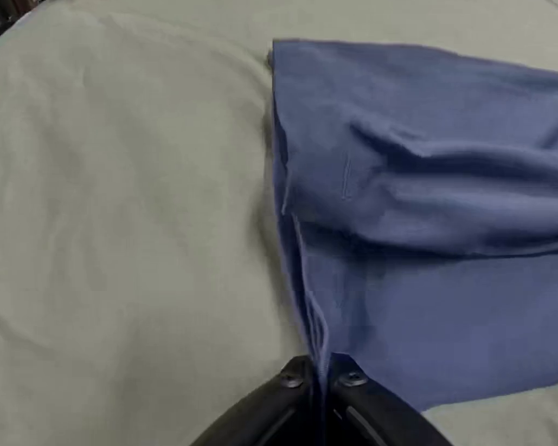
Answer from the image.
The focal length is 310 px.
[request] Is the point at 135,101 more distant from the camera than 12 centimetres? Return a boolean.
[reply] True
[request] Judge whether the point at 93,185 lies more than 30 centimetres away from the camera. Return a boolean.
[reply] False
[request] What's the z-distance of the point at 140,444 from the camera?
[reply] About 10.3 centimetres
[request] Guess how far the point at 373,301 is from the lens.
[reply] About 11.6 centimetres
